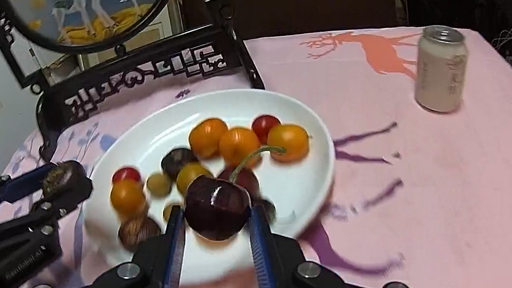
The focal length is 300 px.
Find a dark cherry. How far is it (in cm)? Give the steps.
Location: (217, 211)
Endpoints: (185, 204), (249, 215)
Apparent span = sqrt((249 - 185)^2 + (215 - 204)^2) = 65 px
True span: about 2.6 cm
Depth = focal length * true span / apparent span = 300 * 2.6 / 65 = 12.0 cm
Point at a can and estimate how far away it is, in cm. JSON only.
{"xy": [441, 63], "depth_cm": 24.2}
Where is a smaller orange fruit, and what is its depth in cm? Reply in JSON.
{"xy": [203, 139], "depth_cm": 30.4}
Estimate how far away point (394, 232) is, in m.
0.20
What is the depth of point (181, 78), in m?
0.51
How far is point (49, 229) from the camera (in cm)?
13.9
